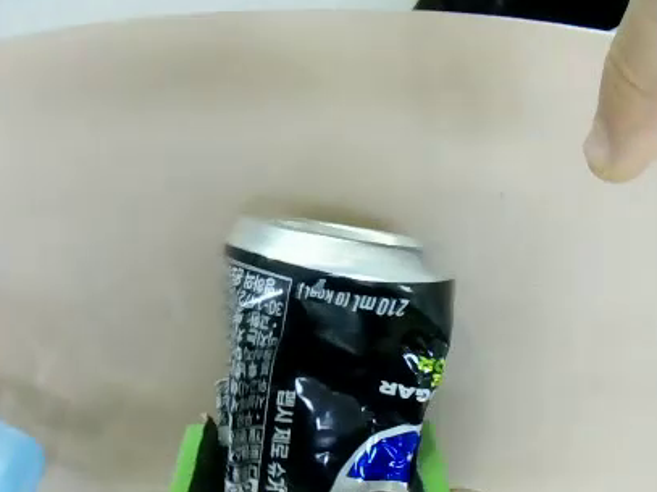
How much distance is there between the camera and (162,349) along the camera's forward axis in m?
0.16

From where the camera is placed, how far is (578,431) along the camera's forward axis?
0.543ft

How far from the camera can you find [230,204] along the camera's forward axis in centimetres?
15.2

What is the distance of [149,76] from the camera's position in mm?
148

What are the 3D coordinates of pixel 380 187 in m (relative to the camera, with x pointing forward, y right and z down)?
(0.154, 0.014, -0.015)

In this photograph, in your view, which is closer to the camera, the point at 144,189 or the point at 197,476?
the point at 197,476

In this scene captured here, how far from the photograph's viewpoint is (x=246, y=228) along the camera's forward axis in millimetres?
117

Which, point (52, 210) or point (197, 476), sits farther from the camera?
point (52, 210)

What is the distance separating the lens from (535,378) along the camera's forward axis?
16.2cm

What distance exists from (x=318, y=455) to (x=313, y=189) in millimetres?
69

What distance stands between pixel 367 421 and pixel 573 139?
0.10 meters

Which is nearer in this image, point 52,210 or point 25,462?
point 25,462

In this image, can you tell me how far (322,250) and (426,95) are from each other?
6.4 cm

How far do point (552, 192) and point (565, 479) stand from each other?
0.296 feet

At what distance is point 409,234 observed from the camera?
15.6 centimetres

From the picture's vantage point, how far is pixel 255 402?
4.56 inches

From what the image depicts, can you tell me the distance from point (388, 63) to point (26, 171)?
0.340 ft

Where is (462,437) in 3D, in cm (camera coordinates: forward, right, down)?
(16.3, 4.0, 5.6)

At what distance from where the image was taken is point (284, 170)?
0.499ft

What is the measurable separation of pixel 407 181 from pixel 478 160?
2.1 cm

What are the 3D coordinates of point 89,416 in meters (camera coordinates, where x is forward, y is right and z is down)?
(0.158, -0.070, 0.050)
